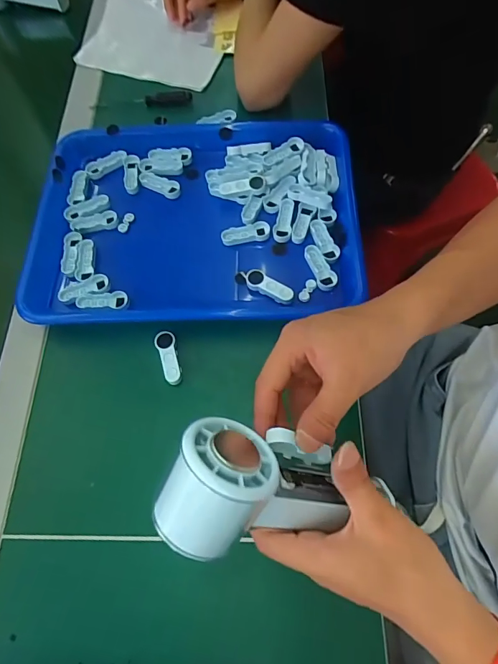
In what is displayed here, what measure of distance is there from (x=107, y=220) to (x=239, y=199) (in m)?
0.143

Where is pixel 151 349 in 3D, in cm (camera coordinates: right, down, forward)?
(-9.3, 1.7, 39.0)

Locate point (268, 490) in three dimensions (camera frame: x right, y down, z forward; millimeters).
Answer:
(10, 83, 215)

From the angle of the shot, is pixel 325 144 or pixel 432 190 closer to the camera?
pixel 325 144

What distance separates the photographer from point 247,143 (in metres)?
0.464

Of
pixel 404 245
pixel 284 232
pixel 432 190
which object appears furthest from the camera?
pixel 404 245

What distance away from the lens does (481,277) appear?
0.894 ft

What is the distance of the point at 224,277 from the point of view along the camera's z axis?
1.370ft

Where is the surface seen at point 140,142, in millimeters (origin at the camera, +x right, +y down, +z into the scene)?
(-123, -215, 467)

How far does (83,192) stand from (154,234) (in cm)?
9.4

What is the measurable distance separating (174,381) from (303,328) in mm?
155

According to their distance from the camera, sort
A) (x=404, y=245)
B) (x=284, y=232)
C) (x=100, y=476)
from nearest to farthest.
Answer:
(x=100, y=476)
(x=284, y=232)
(x=404, y=245)

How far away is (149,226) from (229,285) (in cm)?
11.6

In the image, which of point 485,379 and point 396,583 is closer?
point 396,583

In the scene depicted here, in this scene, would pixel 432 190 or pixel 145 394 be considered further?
pixel 432 190

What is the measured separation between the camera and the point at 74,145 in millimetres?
463

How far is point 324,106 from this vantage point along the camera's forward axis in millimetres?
545

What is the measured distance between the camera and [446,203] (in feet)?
2.583

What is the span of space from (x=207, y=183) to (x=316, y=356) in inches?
11.21

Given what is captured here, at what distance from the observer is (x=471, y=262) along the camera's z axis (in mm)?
275

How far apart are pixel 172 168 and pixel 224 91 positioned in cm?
15.2

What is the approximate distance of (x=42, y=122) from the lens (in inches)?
49.90

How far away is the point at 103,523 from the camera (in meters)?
0.333
